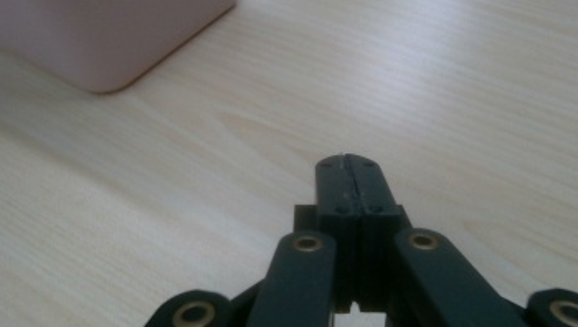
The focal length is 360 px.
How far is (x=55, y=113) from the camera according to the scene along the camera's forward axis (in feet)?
0.698

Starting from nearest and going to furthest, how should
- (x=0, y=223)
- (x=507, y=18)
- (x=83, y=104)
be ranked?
(x=0, y=223) < (x=83, y=104) < (x=507, y=18)

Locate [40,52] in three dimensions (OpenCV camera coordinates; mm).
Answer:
(-143, -65, 215)

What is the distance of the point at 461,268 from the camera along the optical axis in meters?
0.061

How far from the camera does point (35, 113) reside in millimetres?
212

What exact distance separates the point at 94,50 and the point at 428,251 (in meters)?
0.208

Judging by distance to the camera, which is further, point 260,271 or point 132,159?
point 132,159

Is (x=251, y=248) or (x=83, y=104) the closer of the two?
(x=251, y=248)

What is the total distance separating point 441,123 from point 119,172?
185 millimetres

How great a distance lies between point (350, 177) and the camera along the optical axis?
0.095m

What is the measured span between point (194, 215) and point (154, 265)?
0.028 meters

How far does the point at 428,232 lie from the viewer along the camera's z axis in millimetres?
73

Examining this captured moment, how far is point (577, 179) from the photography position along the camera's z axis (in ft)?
0.632

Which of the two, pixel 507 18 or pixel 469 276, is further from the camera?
pixel 507 18

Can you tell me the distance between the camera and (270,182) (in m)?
0.188

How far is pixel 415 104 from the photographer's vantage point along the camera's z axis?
225 millimetres

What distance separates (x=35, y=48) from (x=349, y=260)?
22.9 cm

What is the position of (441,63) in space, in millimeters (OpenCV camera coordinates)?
(110, -72, 251)

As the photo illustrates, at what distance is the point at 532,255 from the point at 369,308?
5.24 inches

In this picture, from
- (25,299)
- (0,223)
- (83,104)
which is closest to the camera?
(25,299)

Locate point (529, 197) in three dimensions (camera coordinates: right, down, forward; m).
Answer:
(0.130, 0.018, 0.185)

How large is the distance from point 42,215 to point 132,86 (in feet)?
0.299

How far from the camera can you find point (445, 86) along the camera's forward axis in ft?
0.773
